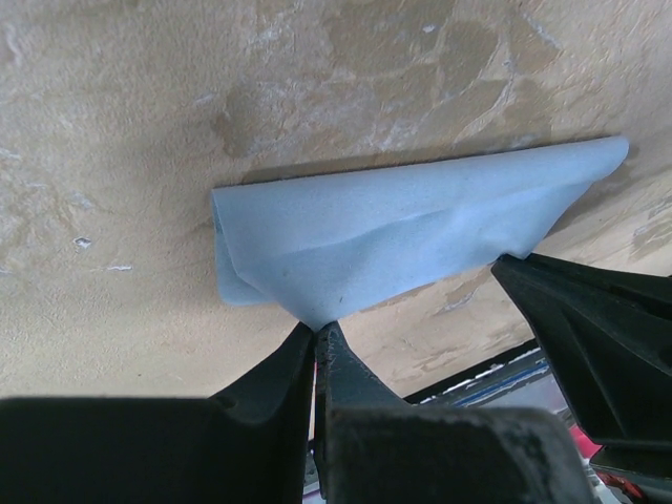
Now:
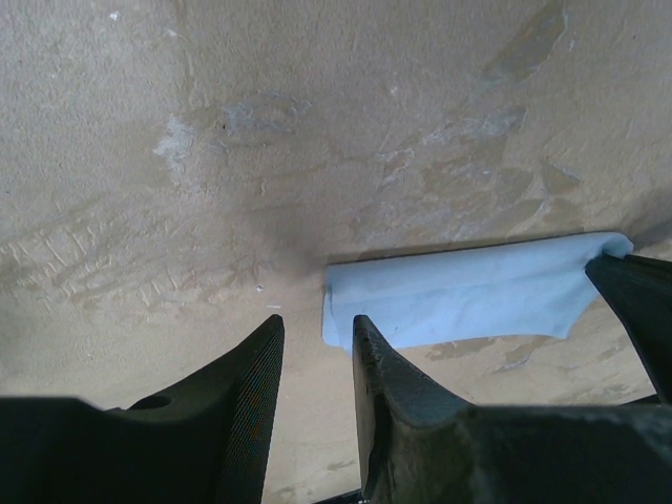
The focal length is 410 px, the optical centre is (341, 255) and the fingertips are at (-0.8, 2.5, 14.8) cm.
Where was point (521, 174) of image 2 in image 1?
[481, 35]
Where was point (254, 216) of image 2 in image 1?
[20, 111]
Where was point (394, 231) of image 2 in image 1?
[290, 136]
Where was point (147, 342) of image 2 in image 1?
out of view
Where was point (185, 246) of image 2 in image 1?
out of view
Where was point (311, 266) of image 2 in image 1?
[164, 200]
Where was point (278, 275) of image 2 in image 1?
[111, 218]
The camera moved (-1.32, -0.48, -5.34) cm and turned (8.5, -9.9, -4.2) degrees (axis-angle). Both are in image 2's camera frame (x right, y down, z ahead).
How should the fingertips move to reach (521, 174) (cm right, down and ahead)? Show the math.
Same point in image 1: (481, 35)
Lens distortion: small
With the camera's turn undone = (481, 35) rotated by (-8.5, 9.9, 4.2) degrees = (568, 108)
Parallax in y = 108 - 174 = -66 px
Pixels from centre = 108 - 255 = -147 px
Depth = (focal length · move down - pixels from centre · move ahead) / parallax = (410 · (-0.48) - (-147) · (-5.34)) / (-66) = (-196.8 - 784.98) / (-66) = -981.78 / (-66) = 14.9 cm
Right of the camera = (x - centre x) · depth / focal length = (521 - 341) · 14.9 / 410 = 6.5 cm
Down from the camera = (y - centre y) · depth / focal length = (174 - 255) · 14.9 / 410 = -2.9 cm
From the fingertips = (right, down, depth) - fingertips = (6.5, -2.9, 14.9) - (-0.8, 2.5, 14.8) = (7.3, -5.4, 0.1) cm
Is that point where the fingertips would close? no
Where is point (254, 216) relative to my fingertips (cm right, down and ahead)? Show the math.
Same point in image 1: (20, 111)
Lens distortion: small
With the camera's turn undone = (20, 111) rotated by (-8.5, 9.9, 4.2) degrees = (139, 170)
Parallax in x = 139 - 254 = -115 px
Pixels from centre = 139 - 341 = -202 px
Depth = (focal length · move right - pixels from centre · move ahead) / parallax = (410 · (-1.32) - (-202) · (-5.34)) / (-115) = (-541.2 - 1078.68) / (-115) = -1619.88 / (-115) = 14.1 cm
Right of the camera = (x - centre x) · depth / focal length = (254 - 341) · 14.1 / 410 = -3.0 cm
Down from the camera = (y - centre y) · depth / focal length = (216 - 255) · 14.1 / 410 = -1.3 cm
From the fingertips = (right, down, depth) - fingertips = (-3.0, -1.3, 14.1) - (-0.8, 2.5, 14.8) = (-2.2, -3.8, -0.7) cm
Is that point where the fingertips would close? no
